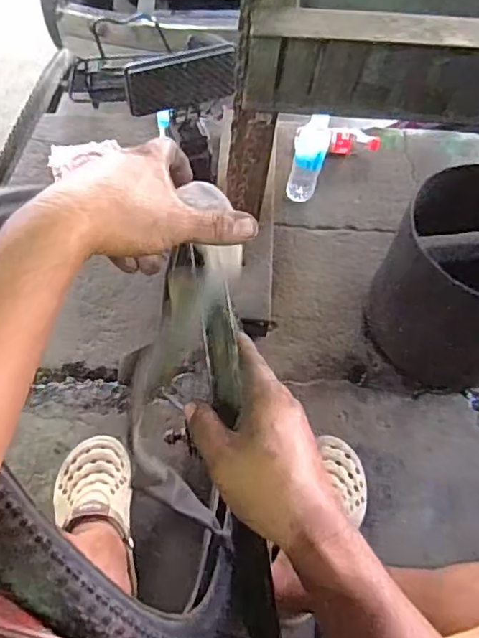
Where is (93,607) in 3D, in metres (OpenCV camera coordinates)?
(-0.129, 0.254, 0.504)

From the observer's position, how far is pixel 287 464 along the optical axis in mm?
384

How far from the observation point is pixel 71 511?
0.858 metres

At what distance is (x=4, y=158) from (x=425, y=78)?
86.1 centimetres

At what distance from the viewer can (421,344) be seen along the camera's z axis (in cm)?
106.5

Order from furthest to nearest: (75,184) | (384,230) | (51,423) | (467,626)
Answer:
(384,230) > (51,423) > (467,626) > (75,184)

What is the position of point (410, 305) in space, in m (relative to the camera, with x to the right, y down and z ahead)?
(0.300, -0.025, 1.050)

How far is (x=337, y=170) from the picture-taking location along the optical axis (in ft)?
4.443

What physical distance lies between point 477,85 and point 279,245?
49.1cm

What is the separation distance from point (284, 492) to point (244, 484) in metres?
0.026

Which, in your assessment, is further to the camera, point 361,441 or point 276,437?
point 361,441

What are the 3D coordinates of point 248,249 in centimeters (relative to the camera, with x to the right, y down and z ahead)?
(1.5, -13.4, 110.4)

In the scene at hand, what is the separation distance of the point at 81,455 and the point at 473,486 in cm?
63.9

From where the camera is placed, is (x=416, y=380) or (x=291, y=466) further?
(x=416, y=380)

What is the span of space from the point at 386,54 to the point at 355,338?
1.711 feet

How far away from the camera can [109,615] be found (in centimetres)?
51.5

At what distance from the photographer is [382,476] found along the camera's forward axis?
100.5 cm

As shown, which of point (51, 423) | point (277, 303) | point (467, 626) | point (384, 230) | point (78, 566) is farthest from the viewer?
point (384, 230)

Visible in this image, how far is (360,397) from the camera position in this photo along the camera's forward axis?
1.071 m

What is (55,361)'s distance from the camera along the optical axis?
1068mm

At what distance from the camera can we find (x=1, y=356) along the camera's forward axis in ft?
1.086

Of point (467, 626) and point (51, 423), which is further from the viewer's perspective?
point (51, 423)

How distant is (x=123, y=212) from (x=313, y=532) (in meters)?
0.236
